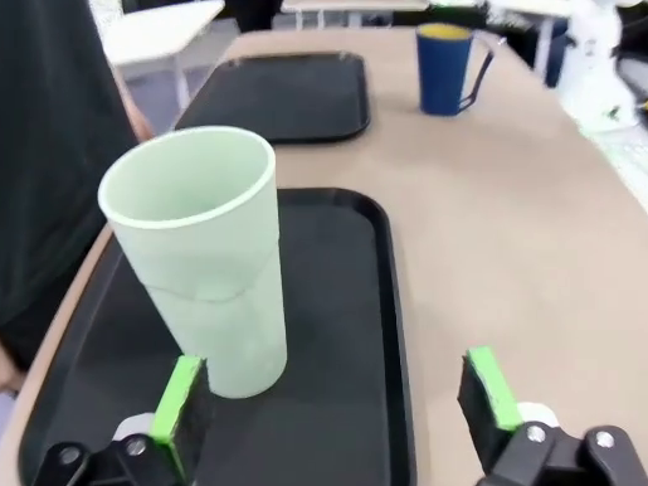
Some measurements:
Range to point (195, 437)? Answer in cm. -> 11.7cm.
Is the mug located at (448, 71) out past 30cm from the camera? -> yes
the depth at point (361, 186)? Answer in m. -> Roughly 0.478m.
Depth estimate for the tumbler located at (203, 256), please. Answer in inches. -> Roughly 7.6in from the viewpoint.
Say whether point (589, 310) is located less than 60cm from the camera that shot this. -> yes
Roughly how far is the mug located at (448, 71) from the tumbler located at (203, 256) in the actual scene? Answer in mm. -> Estimated: 477mm.
